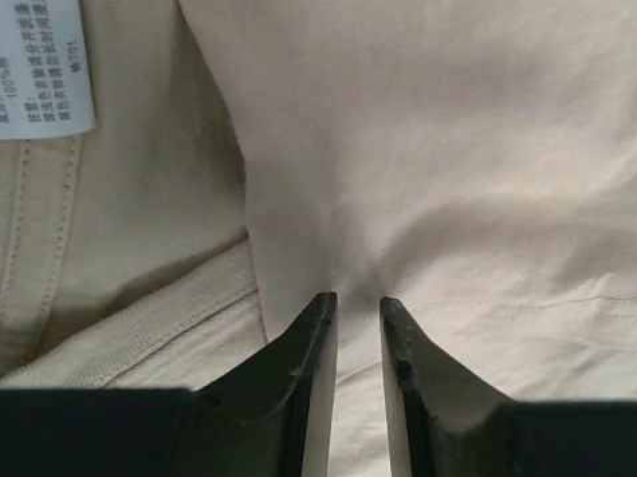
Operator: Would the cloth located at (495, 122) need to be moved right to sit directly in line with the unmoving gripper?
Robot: No
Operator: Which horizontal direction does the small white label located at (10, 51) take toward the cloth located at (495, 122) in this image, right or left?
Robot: Right
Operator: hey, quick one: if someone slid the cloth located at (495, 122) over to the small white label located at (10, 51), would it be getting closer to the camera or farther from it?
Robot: Closer
